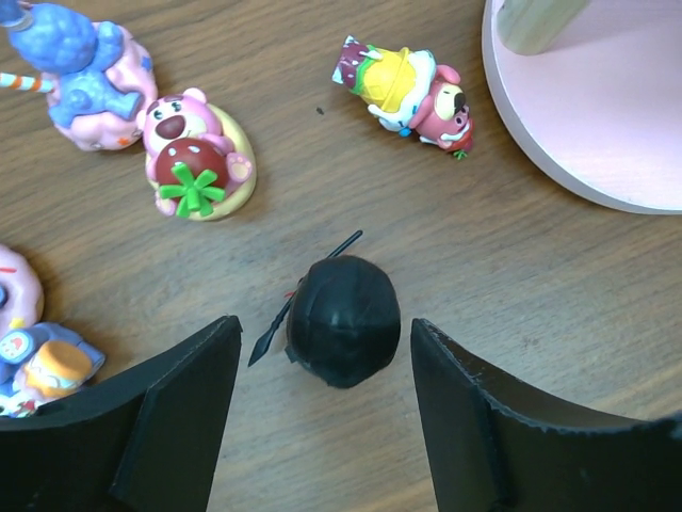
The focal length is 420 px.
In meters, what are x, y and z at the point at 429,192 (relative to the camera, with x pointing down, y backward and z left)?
(-0.036, -0.224, -0.044)

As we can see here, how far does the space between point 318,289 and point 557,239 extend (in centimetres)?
15.3

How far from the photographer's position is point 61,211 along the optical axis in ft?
0.74

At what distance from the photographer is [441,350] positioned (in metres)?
0.11

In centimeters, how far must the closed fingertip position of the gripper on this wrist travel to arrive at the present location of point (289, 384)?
8.8

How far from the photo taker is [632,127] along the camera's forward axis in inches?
7.72

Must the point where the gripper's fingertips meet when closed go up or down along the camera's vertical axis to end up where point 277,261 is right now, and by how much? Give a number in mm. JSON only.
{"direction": "up", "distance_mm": 23}

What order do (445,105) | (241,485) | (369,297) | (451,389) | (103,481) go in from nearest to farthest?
(103,481)
(451,389)
(369,297)
(445,105)
(241,485)

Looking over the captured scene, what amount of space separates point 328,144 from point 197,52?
0.292ft

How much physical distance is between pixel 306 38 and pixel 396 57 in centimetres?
6.5

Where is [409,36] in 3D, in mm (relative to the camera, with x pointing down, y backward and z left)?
(-122, -227, -34)

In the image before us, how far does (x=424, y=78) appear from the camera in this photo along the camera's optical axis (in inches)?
7.41

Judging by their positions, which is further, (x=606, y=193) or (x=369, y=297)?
(x=606, y=193)

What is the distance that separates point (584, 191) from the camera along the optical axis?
0.665ft

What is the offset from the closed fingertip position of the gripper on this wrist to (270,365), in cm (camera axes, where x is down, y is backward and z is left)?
(3.2, -7.4, 3.3)

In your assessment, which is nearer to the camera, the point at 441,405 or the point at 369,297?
the point at 441,405

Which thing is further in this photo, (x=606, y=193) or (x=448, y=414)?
(x=606, y=193)

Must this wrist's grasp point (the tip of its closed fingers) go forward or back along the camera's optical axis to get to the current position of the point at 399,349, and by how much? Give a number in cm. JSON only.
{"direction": "forward", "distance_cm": 7.4}

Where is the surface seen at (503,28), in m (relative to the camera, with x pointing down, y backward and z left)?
(-0.107, -0.191, -0.072)

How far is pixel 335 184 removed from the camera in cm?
22.5

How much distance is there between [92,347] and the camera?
21.7 centimetres

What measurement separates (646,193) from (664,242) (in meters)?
0.05

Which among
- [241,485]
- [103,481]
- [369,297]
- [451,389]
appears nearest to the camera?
[103,481]

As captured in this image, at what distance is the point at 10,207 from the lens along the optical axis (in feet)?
0.74

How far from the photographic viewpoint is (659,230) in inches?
8.79

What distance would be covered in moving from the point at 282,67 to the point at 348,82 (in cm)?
5.3

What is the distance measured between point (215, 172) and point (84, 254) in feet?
0.35
